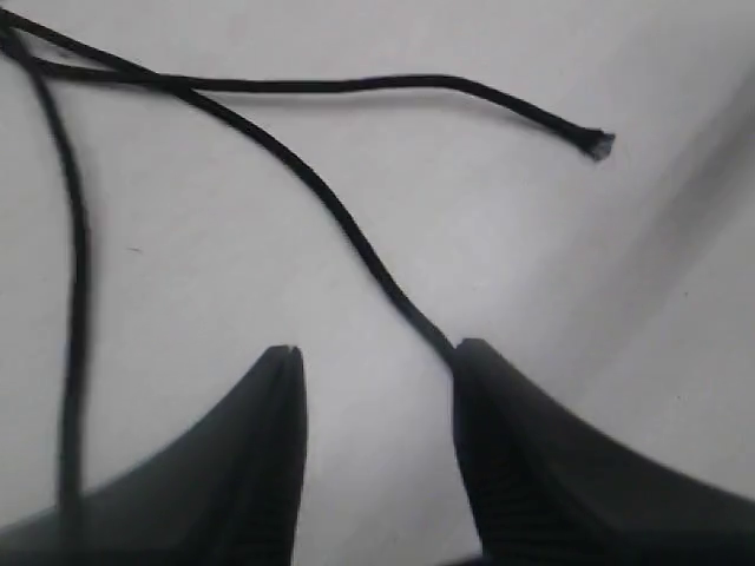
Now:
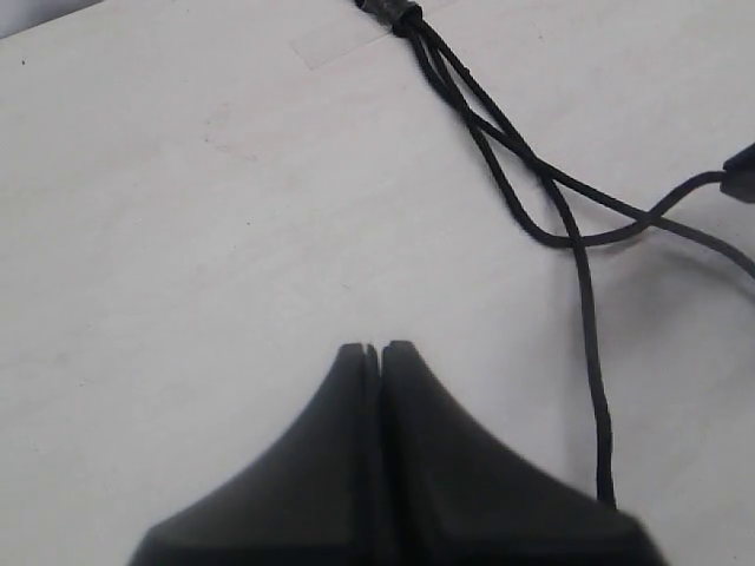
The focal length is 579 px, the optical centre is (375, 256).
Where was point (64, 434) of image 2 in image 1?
out of view
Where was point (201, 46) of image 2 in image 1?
out of view
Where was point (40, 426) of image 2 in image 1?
out of view
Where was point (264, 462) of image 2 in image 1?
on the gripper
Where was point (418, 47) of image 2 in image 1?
out of view
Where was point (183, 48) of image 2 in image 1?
out of view
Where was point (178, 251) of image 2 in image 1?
out of view
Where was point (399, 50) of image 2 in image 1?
out of view
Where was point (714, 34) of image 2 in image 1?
out of view
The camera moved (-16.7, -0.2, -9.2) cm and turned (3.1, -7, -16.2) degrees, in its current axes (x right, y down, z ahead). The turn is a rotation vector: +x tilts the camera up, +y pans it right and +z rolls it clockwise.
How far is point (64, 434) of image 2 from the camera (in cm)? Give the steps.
In image 1: out of view, so can't triangulate
Depth ≈ 30.7 cm
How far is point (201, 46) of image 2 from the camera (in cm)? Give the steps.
In image 1: out of view, so can't triangulate
Depth ≈ 42.6 cm
